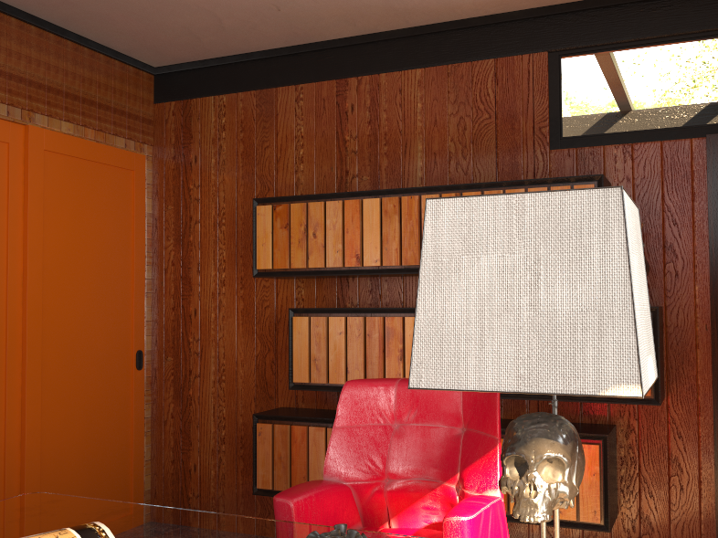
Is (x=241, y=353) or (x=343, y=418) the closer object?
(x=343, y=418)

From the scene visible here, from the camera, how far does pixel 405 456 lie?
278 cm

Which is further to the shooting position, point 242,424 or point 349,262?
point 242,424

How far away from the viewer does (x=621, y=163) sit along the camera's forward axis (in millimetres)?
3594

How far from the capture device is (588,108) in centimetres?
368

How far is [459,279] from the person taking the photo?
1.15 m

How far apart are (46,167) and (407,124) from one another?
5.79ft

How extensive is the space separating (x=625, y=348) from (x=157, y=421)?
3834 millimetres

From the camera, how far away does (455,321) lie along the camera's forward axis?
114cm

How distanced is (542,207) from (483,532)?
1.37 m

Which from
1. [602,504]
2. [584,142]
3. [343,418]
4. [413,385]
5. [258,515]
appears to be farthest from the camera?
[258,515]

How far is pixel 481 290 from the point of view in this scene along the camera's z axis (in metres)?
1.13

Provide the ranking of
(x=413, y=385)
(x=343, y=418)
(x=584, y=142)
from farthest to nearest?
(x=584, y=142) > (x=343, y=418) > (x=413, y=385)

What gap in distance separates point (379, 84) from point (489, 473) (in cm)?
222

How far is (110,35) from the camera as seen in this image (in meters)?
4.04

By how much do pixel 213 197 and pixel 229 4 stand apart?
114 centimetres

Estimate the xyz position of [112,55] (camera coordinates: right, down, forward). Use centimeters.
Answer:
(-130, -113, 425)

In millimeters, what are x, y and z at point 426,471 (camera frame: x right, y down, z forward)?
(227, 689, 2756)

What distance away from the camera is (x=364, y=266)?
3.71 meters

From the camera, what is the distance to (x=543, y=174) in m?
3.73

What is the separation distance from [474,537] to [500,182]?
68.9 inches

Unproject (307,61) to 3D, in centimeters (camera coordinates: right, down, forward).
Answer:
(-27, -108, 422)

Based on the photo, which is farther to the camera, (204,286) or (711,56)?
(204,286)
